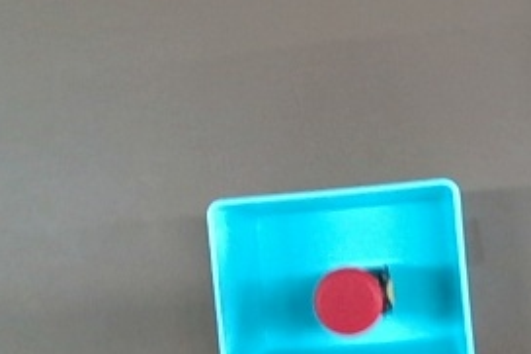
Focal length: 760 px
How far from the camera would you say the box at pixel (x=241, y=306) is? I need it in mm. 459 millimeters
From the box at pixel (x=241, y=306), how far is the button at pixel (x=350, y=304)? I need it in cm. 8.2 centimeters
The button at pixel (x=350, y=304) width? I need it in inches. 1.6 inches
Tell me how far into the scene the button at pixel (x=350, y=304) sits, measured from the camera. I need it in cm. 41.3 centimeters
